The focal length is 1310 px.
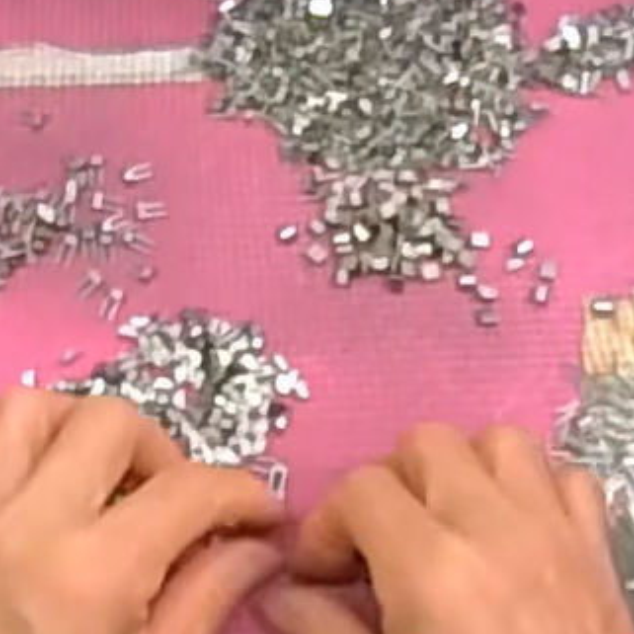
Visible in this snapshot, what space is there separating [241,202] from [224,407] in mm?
75

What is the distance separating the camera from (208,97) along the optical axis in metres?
0.47

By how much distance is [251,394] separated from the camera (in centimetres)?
41.6

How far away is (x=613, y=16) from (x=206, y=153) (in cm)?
16.3

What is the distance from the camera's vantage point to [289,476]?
406 mm

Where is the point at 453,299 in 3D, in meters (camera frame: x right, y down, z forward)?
(0.045, -0.006, 0.437)

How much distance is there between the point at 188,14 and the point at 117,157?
69mm

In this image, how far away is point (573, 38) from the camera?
19.04 inches

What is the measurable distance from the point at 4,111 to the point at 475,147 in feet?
0.55

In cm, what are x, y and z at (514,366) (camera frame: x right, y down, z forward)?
(6.4, 1.5, 43.0)

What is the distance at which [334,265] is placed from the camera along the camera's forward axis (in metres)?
0.44

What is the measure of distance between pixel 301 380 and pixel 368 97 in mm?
109

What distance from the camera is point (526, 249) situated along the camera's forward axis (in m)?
0.45

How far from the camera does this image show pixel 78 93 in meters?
0.47

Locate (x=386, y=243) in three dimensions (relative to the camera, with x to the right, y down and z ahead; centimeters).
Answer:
(2.3, -2.5, 44.0)

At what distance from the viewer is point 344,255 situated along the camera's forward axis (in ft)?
1.44

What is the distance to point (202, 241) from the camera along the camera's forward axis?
1.445ft

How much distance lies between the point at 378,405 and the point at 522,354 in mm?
51
